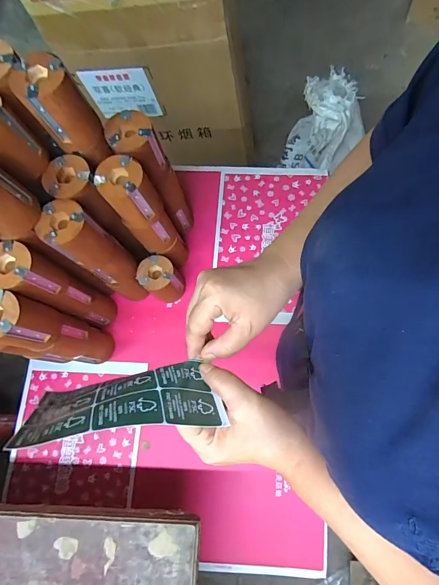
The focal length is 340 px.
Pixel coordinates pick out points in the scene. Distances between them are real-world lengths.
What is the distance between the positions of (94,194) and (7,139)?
125mm

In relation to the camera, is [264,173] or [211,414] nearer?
[211,414]

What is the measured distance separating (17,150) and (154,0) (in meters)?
0.498

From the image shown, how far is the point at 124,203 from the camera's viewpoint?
60.7cm

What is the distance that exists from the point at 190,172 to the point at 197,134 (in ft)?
1.009

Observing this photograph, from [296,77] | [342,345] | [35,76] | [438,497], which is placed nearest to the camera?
[438,497]

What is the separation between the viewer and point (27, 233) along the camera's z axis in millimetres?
591

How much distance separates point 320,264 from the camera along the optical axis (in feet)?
0.737

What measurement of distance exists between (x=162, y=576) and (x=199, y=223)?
72.8 centimetres

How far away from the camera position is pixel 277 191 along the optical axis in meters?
0.884

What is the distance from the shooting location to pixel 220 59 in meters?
0.937

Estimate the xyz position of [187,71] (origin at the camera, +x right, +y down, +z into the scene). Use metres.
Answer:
(-0.068, -0.572, 0.977)

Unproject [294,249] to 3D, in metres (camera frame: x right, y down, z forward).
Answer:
(0.067, -0.034, 0.287)

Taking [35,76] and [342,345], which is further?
[35,76]

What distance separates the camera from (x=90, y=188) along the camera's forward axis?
610 millimetres

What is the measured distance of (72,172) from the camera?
0.620 m

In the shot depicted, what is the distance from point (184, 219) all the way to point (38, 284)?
353 mm

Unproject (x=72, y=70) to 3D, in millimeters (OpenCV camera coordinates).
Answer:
(-362, -563, 1008)

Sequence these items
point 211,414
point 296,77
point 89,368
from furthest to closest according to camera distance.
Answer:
point 296,77
point 89,368
point 211,414

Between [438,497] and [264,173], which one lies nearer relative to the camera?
[438,497]

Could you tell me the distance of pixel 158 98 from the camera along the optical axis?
1064mm

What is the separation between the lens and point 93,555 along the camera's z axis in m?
0.490

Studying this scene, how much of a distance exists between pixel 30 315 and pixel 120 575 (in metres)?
0.414
